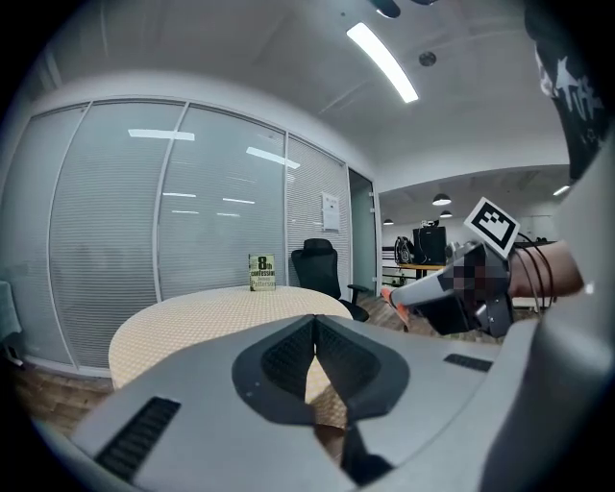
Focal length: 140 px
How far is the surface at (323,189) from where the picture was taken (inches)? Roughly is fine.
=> Around 70 inches.
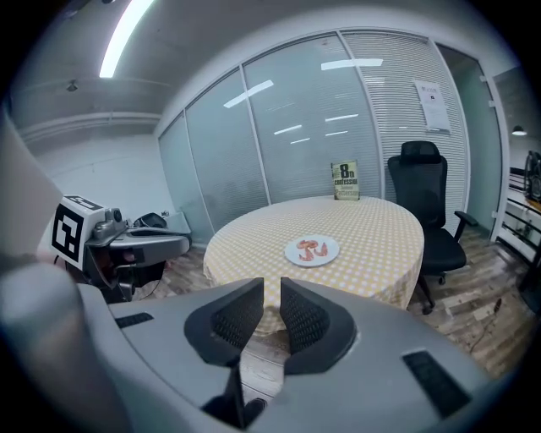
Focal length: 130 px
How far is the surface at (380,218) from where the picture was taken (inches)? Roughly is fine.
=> Around 16 inches.
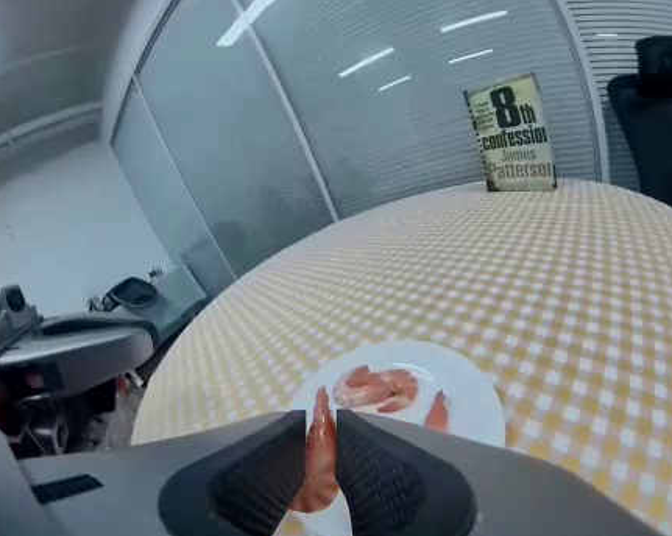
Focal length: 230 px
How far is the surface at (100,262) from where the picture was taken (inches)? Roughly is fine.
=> Around 68 inches.
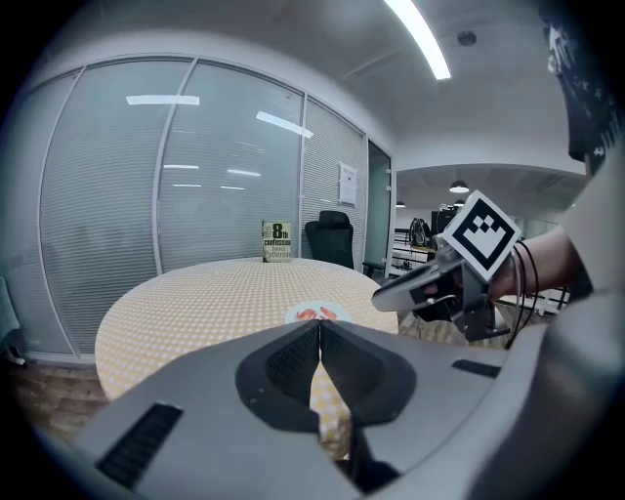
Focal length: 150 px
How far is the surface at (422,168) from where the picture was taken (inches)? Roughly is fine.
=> Around 84 inches.
